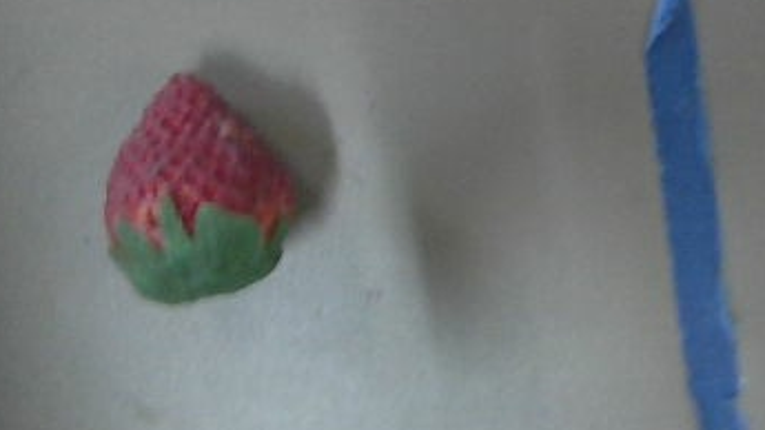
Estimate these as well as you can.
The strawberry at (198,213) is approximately 3.3 cm in width.
